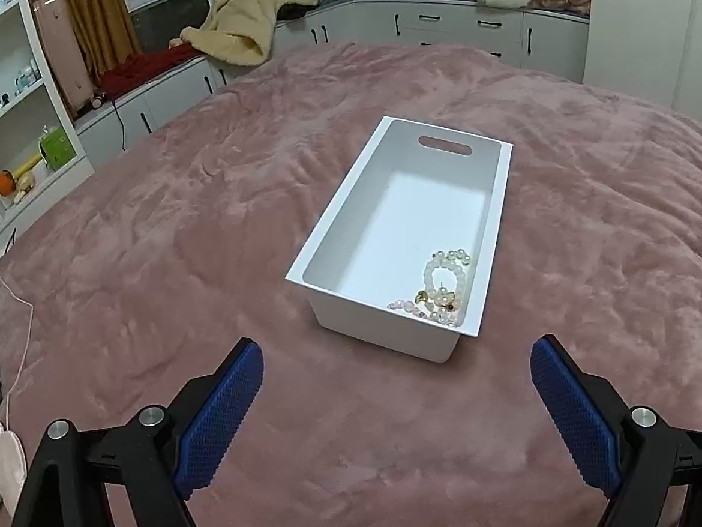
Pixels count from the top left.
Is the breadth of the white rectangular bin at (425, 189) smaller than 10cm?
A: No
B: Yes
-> A
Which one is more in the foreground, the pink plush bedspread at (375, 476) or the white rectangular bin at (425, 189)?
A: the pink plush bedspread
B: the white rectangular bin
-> A
